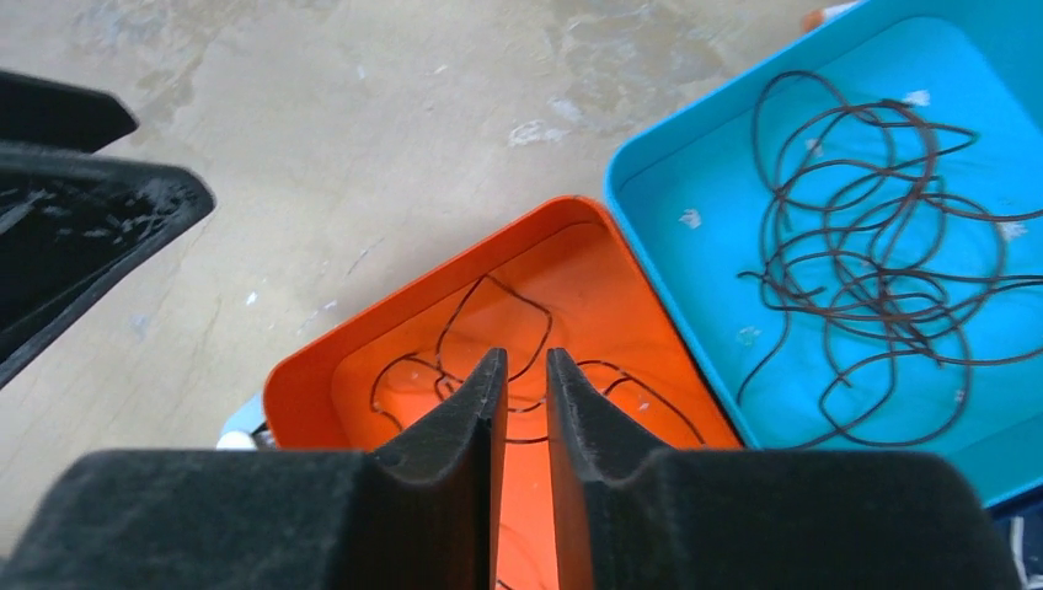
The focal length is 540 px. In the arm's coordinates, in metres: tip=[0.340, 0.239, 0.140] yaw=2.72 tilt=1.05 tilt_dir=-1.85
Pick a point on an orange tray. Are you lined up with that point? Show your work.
Orange tray: pixel (559, 257)
Going straight down, the gripper lands at: (586, 365)
Offset right in the picture: about -0.013 m
Offset up in the picture: about 0.057 m
Picture right, in the arm's axes = (cos(yaw), sin(yaw)) = (cos(2.72), sin(2.72)) = (-0.912, 0.409)
Picture up, in the arm's axes = (-sin(yaw), cos(yaw)) = (-0.409, -0.912)
Move = offset right * picture right + offset up * picture up = -0.013 * (-0.912, 0.409) + 0.057 * (-0.409, -0.912) = (-0.011, -0.057) m
Goal = tip + move = (0.340, 0.239) + (-0.011, -0.057) = (0.329, 0.182) m
Length of the move = sqrt((-0.011)^2 + (-0.057)^2) = 0.058 m
Lined up (within 0.02 m)? 0.058 >= 0.02, so no
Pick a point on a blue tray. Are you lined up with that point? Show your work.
Blue tray: pixel (950, 48)
Going straight down, the gripper lands at: (586, 365)
Offset right in the picture: about 0.174 m
Offset up in the picture: about 0.148 m
Picture right, in the arm's axes = (cos(yaw), sin(yaw)) = (cos(2.72), sin(2.72)) = (-0.912, 0.409)
Picture up, in the arm's axes = (-sin(yaw), cos(yaw)) = (-0.409, -0.912)
Move = offset right * picture right + offset up * picture up = 0.174 * (-0.912, 0.409) + 0.148 * (-0.409, -0.912) = (-0.219, -0.064) m
Goal = tip + move = (0.340, 0.239) + (-0.219, -0.064) = (0.121, 0.175) m
Length of the move = sqrt((-0.219)^2 + (-0.064)^2) = 0.228 m
Lined up (within 0.02 m)? 0.228 >= 0.02, so no
